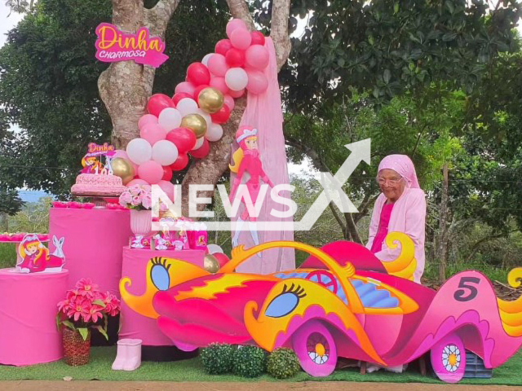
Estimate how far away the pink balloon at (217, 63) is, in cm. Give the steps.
Opposite edges: (218, 54), (218, 76)
Real size: about 22.9 cm
Size in pixels = 76 - 54 = 22 px
Focal length: about 530 px
Distance = focal length * real size / size in pixels = 530 * 22.9 / 22 = 551.7 cm
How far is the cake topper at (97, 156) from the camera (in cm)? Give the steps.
Opposite edges: (80, 172), (114, 147)
Real size: about 35.5 cm
Size in pixels = sqrt((114 - 80)^2 + (172 - 147)^2) = 42 px
Distance = focal length * real size / size in pixels = 530 * 35.5 / 42 = 448.0 cm
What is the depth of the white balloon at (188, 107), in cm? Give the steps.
Opposite edges: (176, 109), (196, 103)
Real size: about 20.3 cm
Size in pixels = sqrt((196 - 176)^2 + (109 - 103)^2) = 21 px
Distance = focal length * real size / size in pixels = 530 * 20.3 / 21 = 512.3 cm
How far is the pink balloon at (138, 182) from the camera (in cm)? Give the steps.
Opposite edges: (126, 185), (148, 183)
Real size: about 20.9 cm
Size in pixels = sqrt((148 - 126)^2 + (185 - 183)^2) = 22 px
Distance = focal length * real size / size in pixels = 530 * 20.9 / 22 = 503.5 cm
